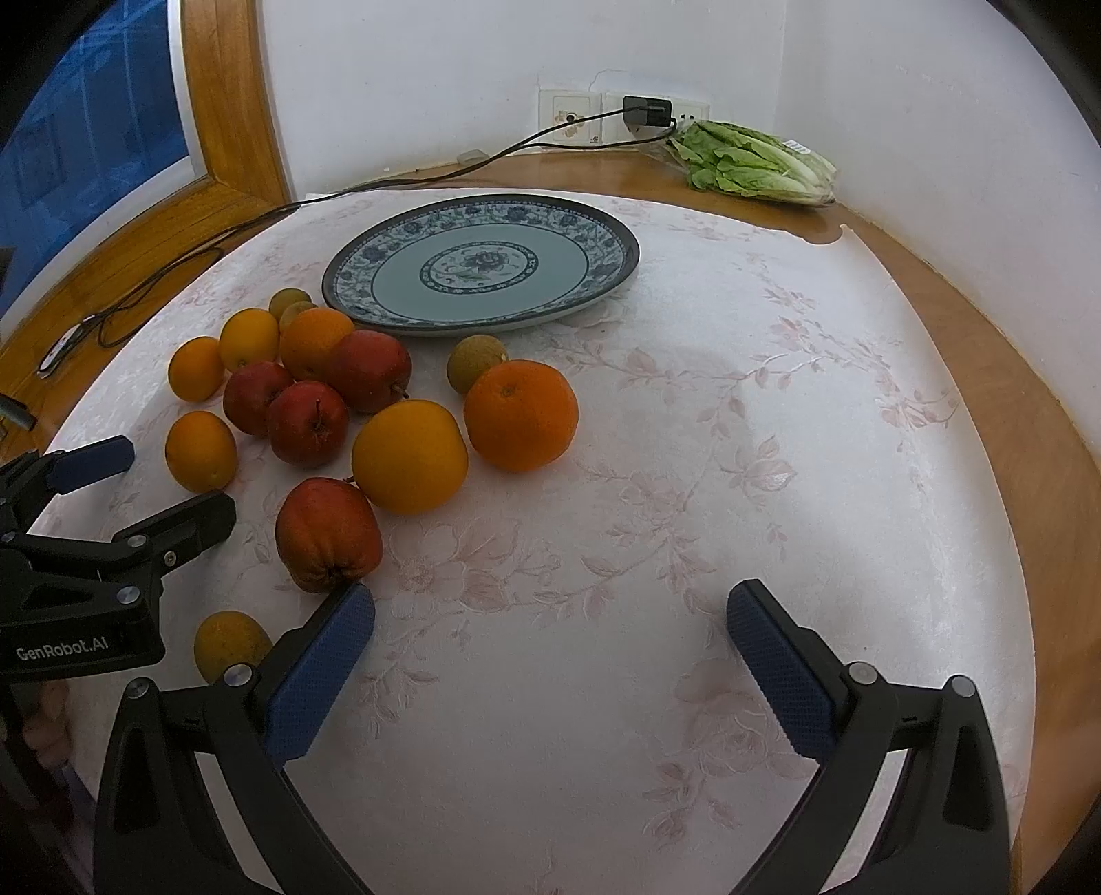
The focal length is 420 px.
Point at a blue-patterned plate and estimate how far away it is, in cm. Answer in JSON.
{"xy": [483, 262], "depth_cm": 22.4}
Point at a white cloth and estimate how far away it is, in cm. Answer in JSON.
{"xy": [548, 719], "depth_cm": 9.4}
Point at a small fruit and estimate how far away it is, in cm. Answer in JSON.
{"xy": [411, 458], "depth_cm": 11.2}
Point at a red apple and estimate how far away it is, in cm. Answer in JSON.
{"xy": [307, 418], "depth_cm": 12.4}
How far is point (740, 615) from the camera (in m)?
0.100
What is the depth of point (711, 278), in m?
0.223
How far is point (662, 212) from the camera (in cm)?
30.6
